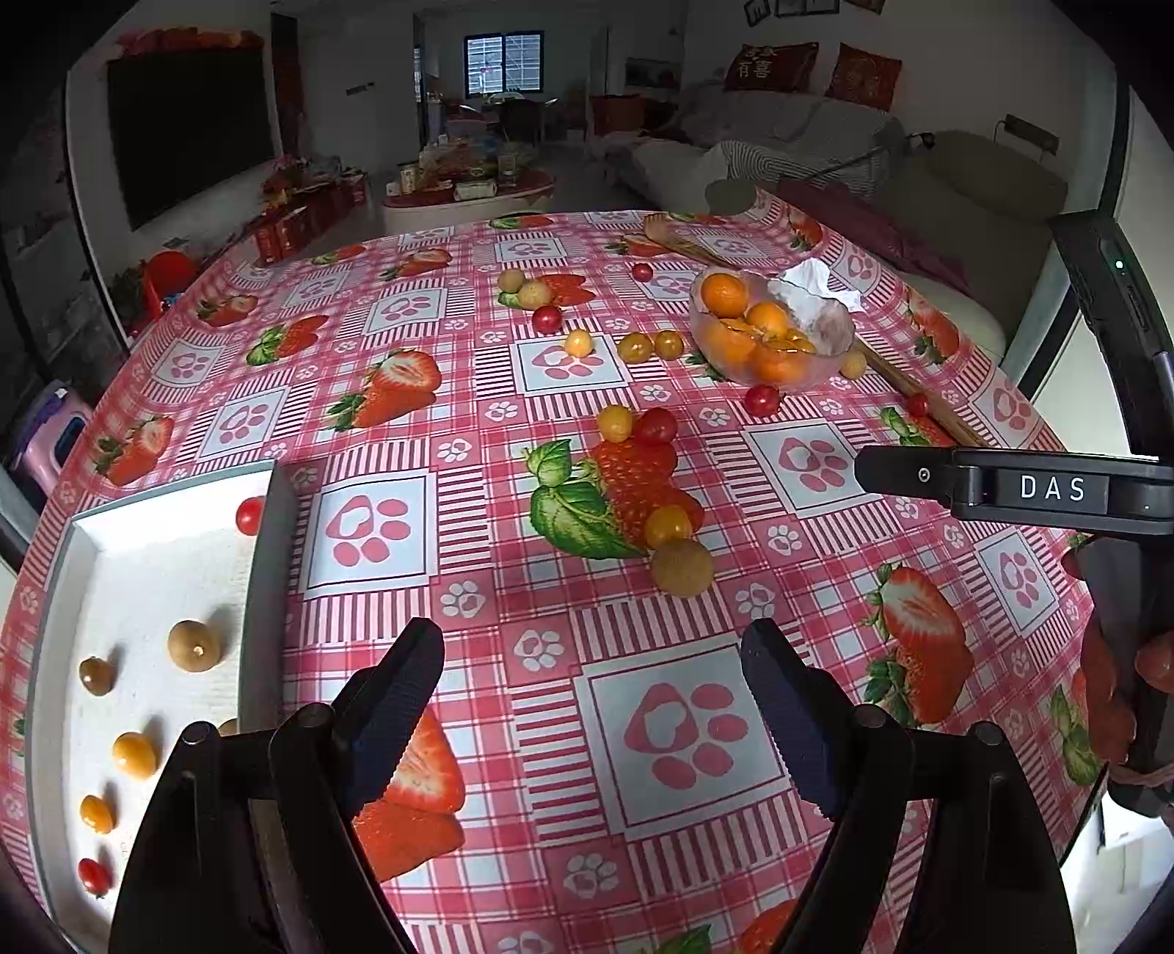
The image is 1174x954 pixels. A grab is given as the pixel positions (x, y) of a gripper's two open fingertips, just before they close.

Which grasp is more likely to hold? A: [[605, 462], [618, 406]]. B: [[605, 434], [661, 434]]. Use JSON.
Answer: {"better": "A", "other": "too_narrow"}

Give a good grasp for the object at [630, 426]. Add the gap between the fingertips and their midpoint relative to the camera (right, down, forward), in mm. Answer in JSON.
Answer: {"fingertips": [[637, 406], [643, 469]], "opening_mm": 51, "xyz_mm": [27, -37, 250]}

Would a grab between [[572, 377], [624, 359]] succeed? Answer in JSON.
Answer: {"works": false, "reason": "misses"}

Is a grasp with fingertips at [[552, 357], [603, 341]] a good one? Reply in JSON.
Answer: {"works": true}

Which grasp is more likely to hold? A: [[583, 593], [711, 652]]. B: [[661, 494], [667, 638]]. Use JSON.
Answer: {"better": "B", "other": "misses"}

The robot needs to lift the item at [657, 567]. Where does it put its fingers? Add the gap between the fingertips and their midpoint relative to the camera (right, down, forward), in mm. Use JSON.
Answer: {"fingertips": [[621, 572], [717, 550]], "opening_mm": 46, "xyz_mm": [36, 26, 198]}

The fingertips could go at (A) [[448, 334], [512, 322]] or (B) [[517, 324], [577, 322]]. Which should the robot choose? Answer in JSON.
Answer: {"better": "B", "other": "misses"}

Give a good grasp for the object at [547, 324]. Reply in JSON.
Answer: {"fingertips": [[515, 332], [579, 321]]}

